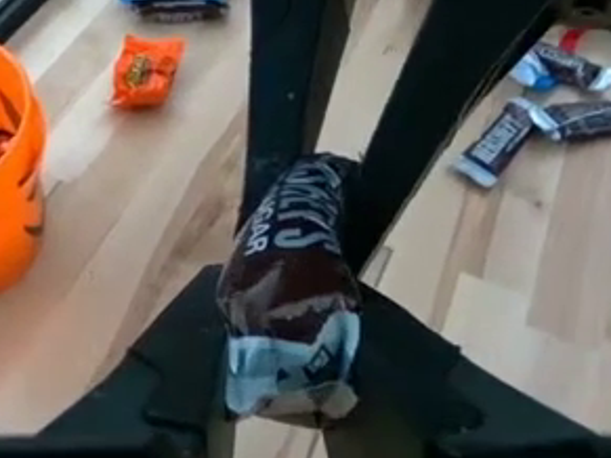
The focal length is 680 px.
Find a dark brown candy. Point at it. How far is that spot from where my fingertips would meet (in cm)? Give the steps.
Where the fingertips would meet: at (274, 297), depth ≈ 11.0 cm
Dark brown candy: at (286, 295), depth ≈ 8.5 cm
Forward = object depth − fingertip depth = 8.5 − 11.0 = -2.5 cm
Right of the fingertips ≈ -0.1 cm
Down from the fingertips ≈ -0.4 cm
Total distance = √(forward² + right² + down²) = √((-2.5)² + (-0.1)² + (-0.4)²) = 2.5 cm
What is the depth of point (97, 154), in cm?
50.0
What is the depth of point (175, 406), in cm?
6.3
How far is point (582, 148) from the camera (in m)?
0.485
